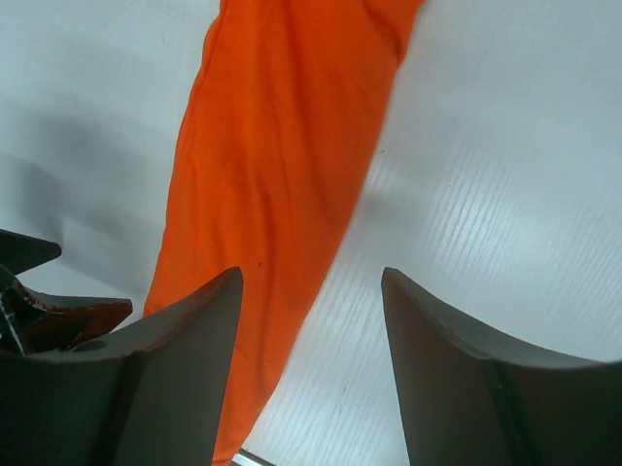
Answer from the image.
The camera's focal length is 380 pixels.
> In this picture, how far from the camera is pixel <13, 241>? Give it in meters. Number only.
0.28
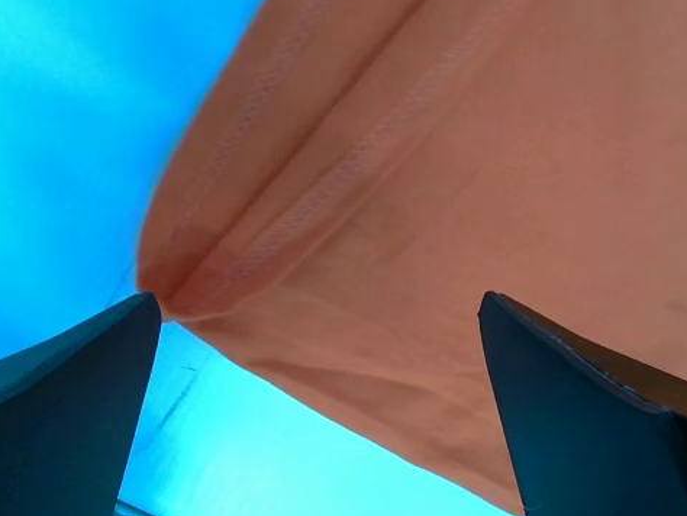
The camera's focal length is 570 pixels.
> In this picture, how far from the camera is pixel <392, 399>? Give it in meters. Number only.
0.23
